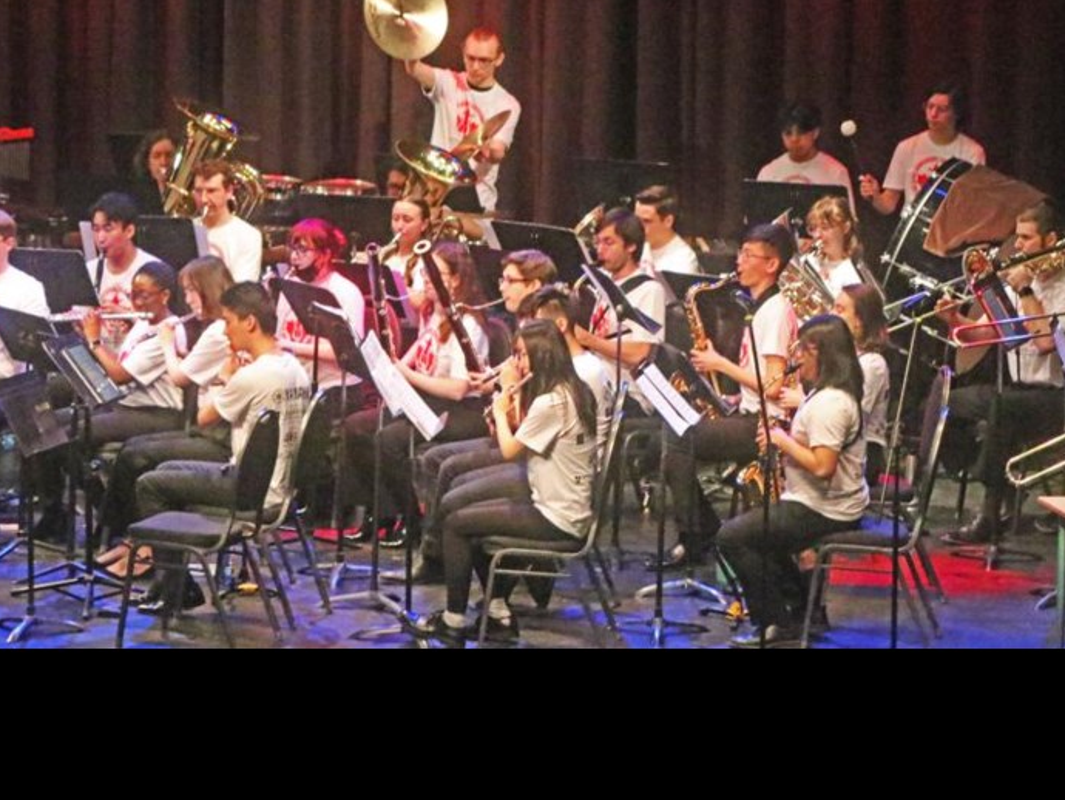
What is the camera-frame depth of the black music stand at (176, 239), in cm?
1896.9
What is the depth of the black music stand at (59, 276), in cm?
1734.4
